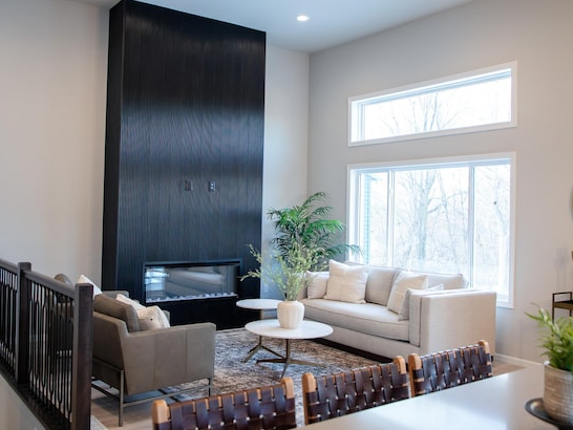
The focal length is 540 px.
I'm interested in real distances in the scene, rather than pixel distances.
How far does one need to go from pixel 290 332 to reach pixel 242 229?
2519 millimetres

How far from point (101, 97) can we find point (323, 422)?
5.61 meters

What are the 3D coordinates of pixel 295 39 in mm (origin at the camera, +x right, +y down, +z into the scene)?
(121, -2380, 7326)

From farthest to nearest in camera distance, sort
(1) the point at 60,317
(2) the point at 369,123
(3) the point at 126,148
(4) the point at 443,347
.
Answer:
(2) the point at 369,123 > (3) the point at 126,148 > (4) the point at 443,347 > (1) the point at 60,317

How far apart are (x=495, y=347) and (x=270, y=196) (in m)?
3.53

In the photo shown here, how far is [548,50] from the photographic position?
5174mm

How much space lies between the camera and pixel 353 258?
727 centimetres

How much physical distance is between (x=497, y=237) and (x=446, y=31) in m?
2.38

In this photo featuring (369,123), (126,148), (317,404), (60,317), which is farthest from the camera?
(369,123)

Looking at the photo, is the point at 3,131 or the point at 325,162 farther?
the point at 325,162

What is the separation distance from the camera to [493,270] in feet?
18.8

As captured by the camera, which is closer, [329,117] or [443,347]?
[443,347]

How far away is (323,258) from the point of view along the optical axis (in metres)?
7.38

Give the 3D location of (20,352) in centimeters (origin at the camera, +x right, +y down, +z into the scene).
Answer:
(-211, 110, 435)

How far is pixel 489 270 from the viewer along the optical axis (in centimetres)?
577

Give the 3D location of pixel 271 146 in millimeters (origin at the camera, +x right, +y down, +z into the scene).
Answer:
(-213, -967, 7634)

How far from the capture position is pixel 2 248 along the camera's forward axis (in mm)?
5679

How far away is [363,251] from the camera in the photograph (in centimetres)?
726

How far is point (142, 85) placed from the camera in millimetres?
6045

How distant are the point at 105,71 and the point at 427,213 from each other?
4120 millimetres

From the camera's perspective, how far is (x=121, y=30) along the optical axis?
5.98 m

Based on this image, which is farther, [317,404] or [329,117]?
[329,117]

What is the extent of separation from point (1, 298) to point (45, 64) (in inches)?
100
